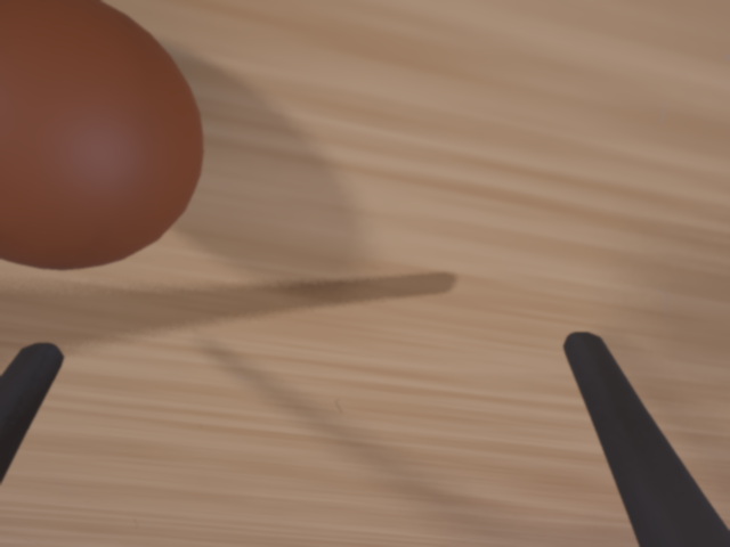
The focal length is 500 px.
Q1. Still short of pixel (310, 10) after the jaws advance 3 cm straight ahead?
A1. no

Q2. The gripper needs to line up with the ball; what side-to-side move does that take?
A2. left by 2 cm

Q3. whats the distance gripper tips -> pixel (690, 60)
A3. 9 cm

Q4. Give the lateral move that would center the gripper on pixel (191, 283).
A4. left by 3 cm

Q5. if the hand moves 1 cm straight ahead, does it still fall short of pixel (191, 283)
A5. yes

